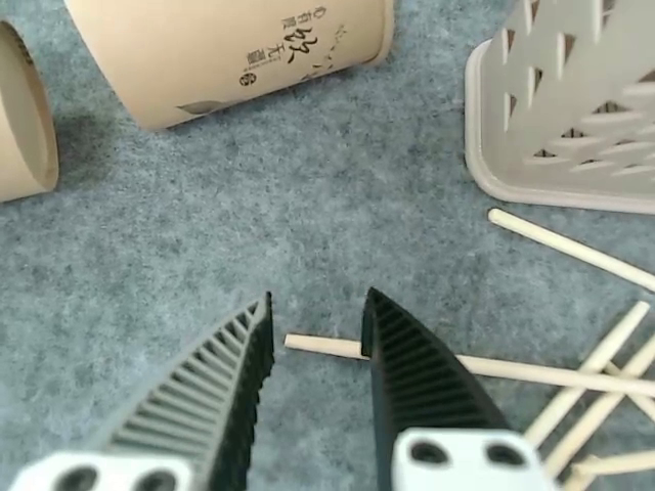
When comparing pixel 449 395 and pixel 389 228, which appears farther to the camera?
pixel 389 228

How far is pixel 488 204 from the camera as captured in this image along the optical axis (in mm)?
188

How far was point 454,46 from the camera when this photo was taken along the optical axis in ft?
0.670

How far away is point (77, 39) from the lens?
0.663 feet

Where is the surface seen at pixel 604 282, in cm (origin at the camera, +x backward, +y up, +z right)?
(-17.6, -1.3, 10.5)

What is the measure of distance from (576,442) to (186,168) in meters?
0.177

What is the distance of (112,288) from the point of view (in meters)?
0.179

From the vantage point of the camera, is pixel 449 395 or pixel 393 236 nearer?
pixel 449 395

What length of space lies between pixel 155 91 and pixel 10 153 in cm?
5.2

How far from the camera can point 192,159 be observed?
0.192 meters

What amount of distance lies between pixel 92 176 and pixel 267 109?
77mm

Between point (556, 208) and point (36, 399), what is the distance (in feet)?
0.685

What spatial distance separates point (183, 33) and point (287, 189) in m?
0.068

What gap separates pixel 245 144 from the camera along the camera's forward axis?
0.194 m

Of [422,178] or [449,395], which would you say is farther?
[422,178]

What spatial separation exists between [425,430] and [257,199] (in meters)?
0.126

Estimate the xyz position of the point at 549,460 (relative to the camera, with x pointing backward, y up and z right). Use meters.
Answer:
(-0.156, -0.071, 0.075)

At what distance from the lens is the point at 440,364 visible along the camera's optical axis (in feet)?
0.332

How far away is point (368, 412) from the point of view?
6.49 inches

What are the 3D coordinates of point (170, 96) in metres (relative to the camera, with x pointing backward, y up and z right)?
(-0.162, 0.053, -0.055)

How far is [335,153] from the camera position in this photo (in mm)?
194
